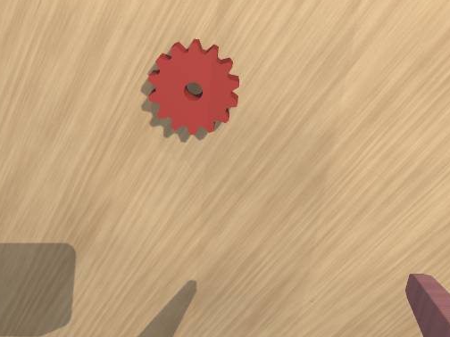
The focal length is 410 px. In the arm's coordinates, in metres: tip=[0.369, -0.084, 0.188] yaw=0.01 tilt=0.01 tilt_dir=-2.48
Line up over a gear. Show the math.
Gear: at (200, 72)
Spot straight below the gripper: (215, 115)
Gap right in the image ≈ -0.006 m
Gap up in the image ≈ 0.024 m
Image right, in the arm's axes = (cos(yaw), sin(yaw)) = (cos(0.01), sin(0.01)) = (1.000, 0.010)
Image up, in the arm's axes = (-sin(yaw), cos(yaw)) = (-0.010, 1.000)
Move = gap right × image right + gap up × image up = -0.006 × (1.000, 0.010) + 0.024 × (-0.010, 1.000) = (-0.006, 0.024) m
New position = tip + move = (0.369, -0.084) + (-0.006, 0.024) = (0.363, -0.060) m
Distance to move = √((-0.006)² + 0.024²) = 0.025 m
Lined up to begin with (within 0.02 m)? 0.025 ≥ 0.02, so no
